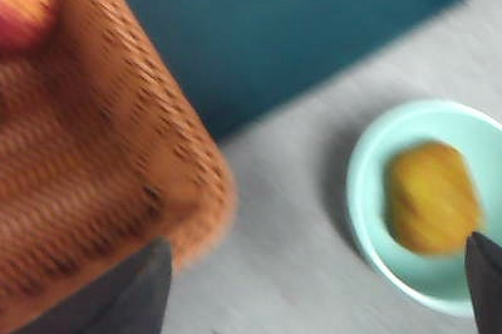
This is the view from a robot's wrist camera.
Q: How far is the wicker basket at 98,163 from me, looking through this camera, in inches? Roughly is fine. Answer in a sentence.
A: The wicker basket at 98,163 sits 13 in from the camera.
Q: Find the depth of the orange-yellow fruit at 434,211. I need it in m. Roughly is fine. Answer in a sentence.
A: The depth of the orange-yellow fruit at 434,211 is 0.33 m.
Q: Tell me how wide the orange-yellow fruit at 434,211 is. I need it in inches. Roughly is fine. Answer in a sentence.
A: The true width of the orange-yellow fruit at 434,211 is 2 in.
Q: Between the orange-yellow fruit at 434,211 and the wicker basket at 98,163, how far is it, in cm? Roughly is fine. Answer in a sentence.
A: The 3D distance between the wicker basket at 98,163 and the orange-yellow fruit at 434,211 comes to 20 cm.
